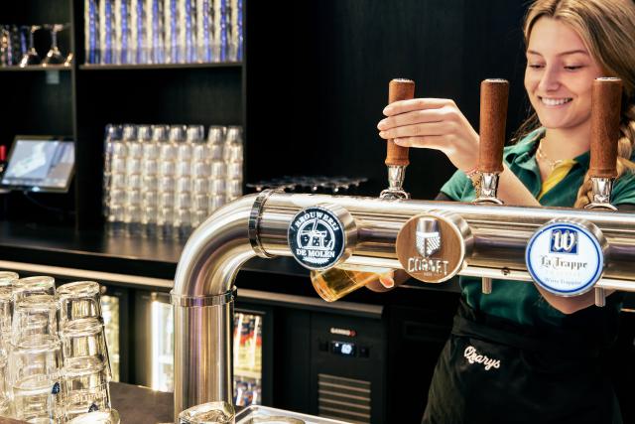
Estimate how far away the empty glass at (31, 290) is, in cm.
104.5
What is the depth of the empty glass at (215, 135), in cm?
328.1
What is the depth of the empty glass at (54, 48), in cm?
364.1
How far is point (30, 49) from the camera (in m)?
3.678
